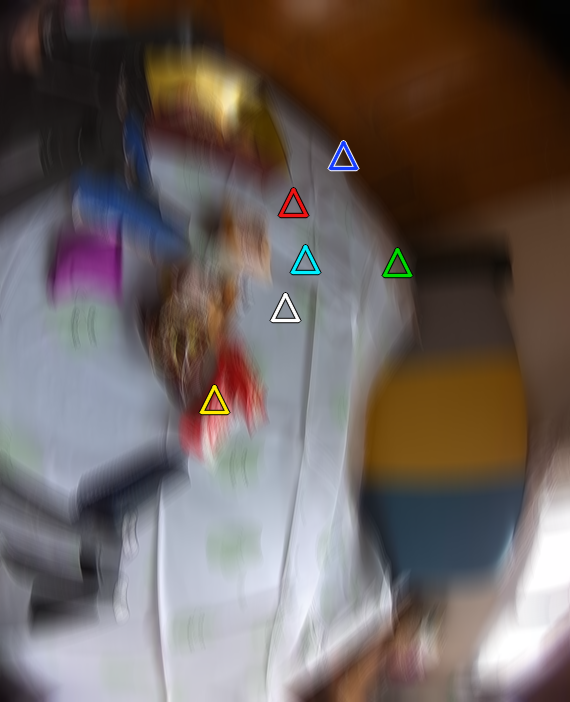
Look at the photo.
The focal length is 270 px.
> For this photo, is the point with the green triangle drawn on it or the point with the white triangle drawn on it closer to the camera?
The point with the green triangle drawn on it and the point with the white triangle drawn on it differ in depth, and the closer of them is the point with the white triangle drawn on it.
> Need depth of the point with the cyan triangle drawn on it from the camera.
The scene depth at the point with the cyan triangle drawn on it is 14.7 in.
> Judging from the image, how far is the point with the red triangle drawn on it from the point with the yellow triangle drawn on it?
Straight-line distance, the point with the red triangle drawn on it to the point with the yellow triangle drawn on it: 13.3 in.
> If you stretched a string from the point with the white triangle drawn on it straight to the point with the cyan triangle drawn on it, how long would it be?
The direct distance between the point with the white triangle drawn on it and the point with the cyan triangle drawn on it works out to 3.8 in.
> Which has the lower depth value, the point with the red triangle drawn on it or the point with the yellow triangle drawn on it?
In this photo, of the point with the red triangle drawn on it and the point with the yellow triangle drawn on it, the one closer to the camera is the point with the yellow triangle drawn on it.
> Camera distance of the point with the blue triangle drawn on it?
Relative to the camera, the point with the blue triangle drawn on it sits at a depth of 37.0 in.
